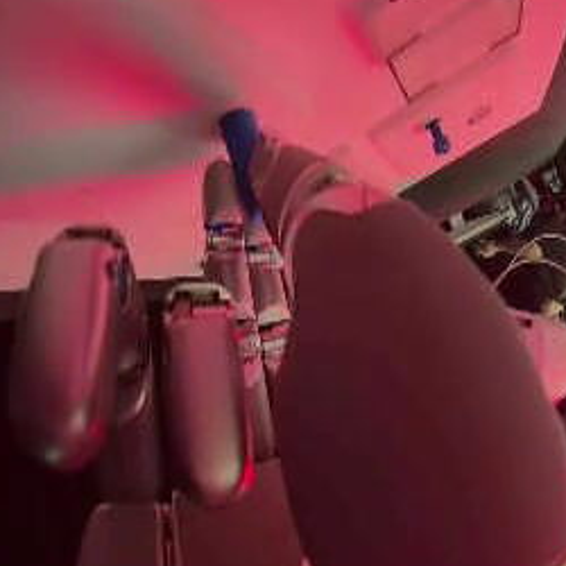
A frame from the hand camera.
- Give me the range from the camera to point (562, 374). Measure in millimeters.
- Looks like 305 mm.
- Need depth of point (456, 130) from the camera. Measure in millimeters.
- 214 mm from the camera.
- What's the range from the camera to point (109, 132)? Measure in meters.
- About 0.11 m.
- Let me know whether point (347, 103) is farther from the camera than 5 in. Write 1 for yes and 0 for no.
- 1
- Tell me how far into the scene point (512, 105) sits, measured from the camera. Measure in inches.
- Estimated at 8 in.
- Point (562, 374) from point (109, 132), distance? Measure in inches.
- 21 in or so.
